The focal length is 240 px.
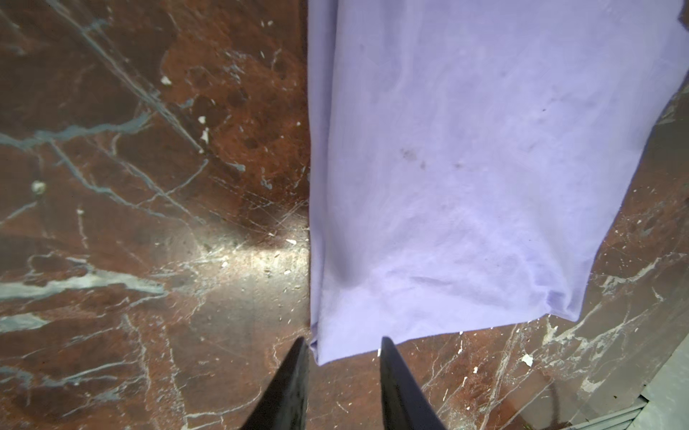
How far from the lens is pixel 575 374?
30.8 centimetres

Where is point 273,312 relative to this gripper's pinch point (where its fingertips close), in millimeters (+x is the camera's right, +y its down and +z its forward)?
(-39, 1, 42)

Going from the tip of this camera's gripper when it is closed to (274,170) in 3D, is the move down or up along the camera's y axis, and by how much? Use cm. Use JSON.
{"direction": "up", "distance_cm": 6.9}

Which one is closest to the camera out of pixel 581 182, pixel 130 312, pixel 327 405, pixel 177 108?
pixel 177 108

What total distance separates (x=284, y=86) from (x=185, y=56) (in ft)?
0.116

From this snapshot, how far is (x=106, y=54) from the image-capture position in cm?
8.1

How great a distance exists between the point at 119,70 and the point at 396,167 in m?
0.112

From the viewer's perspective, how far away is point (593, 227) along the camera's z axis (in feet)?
0.605

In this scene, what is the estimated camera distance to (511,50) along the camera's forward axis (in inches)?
4.17

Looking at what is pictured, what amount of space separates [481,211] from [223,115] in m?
0.133

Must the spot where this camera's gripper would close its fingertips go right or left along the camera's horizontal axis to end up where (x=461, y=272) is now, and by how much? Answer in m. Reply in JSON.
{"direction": "right", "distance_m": 0.075}

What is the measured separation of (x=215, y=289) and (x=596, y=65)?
0.219 meters

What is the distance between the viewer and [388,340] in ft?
0.296

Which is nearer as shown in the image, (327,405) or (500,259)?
(500,259)

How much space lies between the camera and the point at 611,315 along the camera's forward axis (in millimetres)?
277

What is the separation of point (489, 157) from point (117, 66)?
0.158 metres

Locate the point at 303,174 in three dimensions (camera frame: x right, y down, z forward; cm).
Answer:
(-1.9, -1.7, 11.4)

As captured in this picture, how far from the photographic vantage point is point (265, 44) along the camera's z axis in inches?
3.65

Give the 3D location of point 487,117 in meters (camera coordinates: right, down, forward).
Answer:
(0.069, -0.043, 0.115)

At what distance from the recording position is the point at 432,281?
151 millimetres

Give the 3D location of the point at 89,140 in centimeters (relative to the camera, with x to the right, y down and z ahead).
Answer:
(-9.2, -2.5, 8.7)

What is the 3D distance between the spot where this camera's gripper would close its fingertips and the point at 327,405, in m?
0.118

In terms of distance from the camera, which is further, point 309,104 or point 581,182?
point 581,182

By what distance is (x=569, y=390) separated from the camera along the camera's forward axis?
32.1cm

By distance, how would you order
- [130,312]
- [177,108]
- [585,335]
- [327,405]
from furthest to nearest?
[585,335] → [327,405] → [130,312] → [177,108]

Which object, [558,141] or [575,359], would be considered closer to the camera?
[558,141]

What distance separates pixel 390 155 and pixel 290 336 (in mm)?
113
